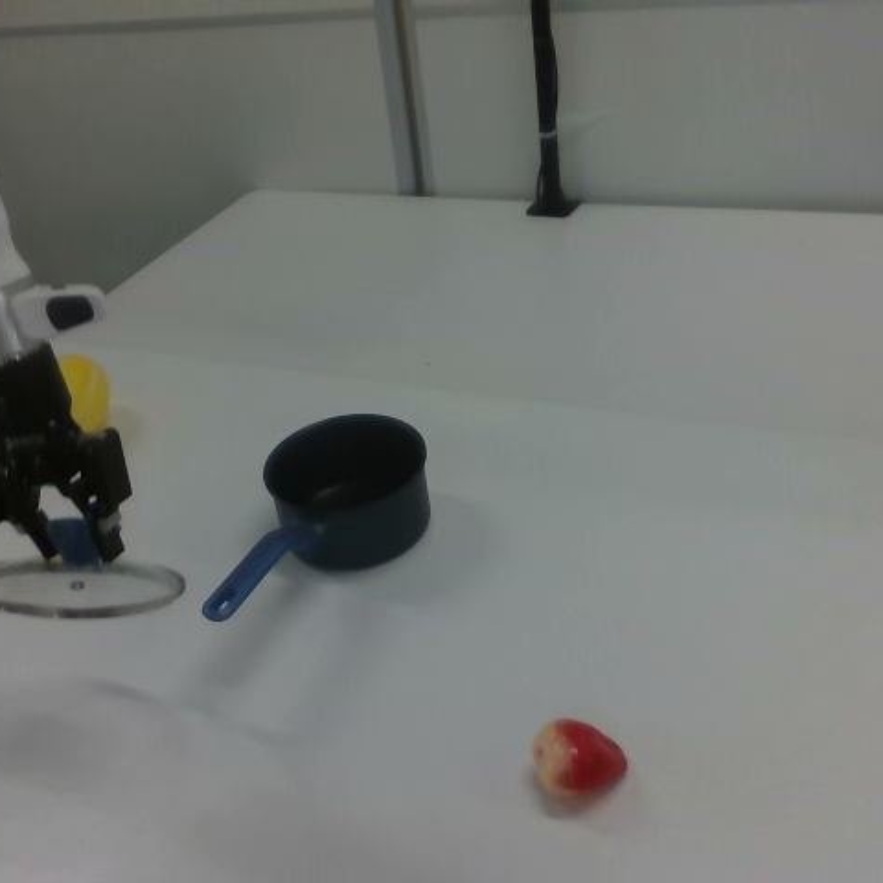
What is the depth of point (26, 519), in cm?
89.1
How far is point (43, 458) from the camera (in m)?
0.846
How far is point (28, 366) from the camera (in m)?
0.822
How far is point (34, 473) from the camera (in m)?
0.867
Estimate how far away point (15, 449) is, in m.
0.864
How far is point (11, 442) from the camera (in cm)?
86.3
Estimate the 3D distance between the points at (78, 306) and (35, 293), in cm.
3.1
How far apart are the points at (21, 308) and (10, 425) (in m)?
0.088
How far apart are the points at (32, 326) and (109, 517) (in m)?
0.160
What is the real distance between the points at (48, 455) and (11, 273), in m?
0.140
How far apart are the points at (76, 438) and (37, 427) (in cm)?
3.0
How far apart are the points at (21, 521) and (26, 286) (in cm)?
19.4
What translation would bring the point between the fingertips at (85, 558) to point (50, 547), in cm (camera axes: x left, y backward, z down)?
3.0, -0.7, -0.8
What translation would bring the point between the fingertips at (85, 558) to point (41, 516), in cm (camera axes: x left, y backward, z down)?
3.7, -0.3, -3.4
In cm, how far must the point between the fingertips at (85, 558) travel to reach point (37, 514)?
5.3
